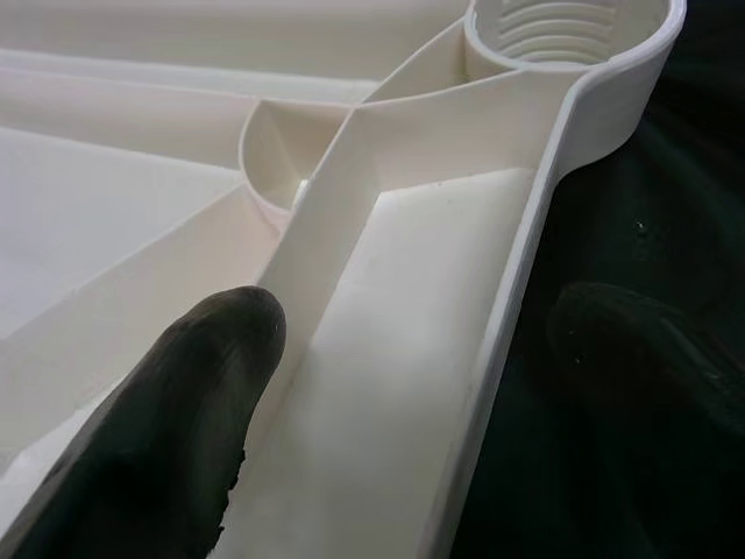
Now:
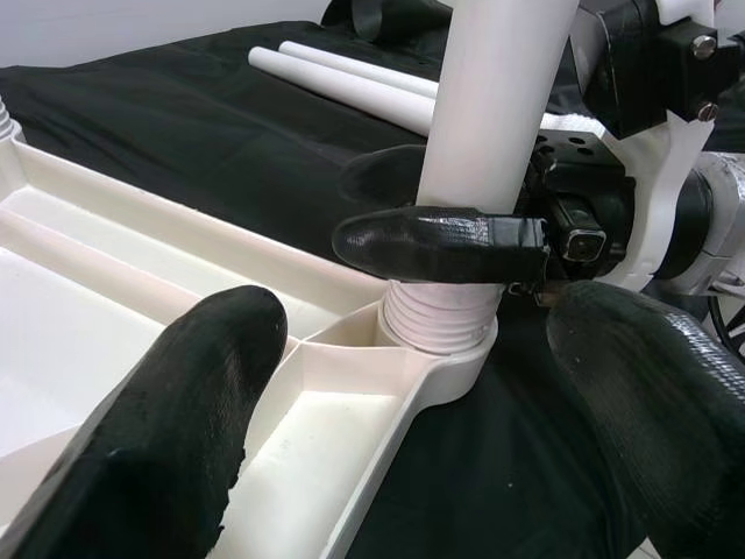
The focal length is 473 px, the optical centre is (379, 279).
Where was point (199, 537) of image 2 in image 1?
on the gripper
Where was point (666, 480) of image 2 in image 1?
on the gripper
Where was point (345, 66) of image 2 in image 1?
out of view
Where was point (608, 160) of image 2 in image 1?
out of view
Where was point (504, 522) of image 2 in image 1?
[660, 277]
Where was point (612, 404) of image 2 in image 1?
on the gripper
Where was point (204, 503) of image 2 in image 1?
on the gripper
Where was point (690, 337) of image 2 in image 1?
on the gripper
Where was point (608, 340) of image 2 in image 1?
on the gripper
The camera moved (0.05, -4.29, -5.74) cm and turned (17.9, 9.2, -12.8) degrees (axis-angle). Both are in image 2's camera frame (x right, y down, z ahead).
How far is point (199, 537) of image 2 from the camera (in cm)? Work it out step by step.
Match in image 1: it moves with the camera, so can't triangulate
Estimated depth ≈ 6.5 cm
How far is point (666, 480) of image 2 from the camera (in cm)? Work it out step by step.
Match in image 1: it moves with the camera, so can't triangulate
Estimated depth ≈ 6.7 cm
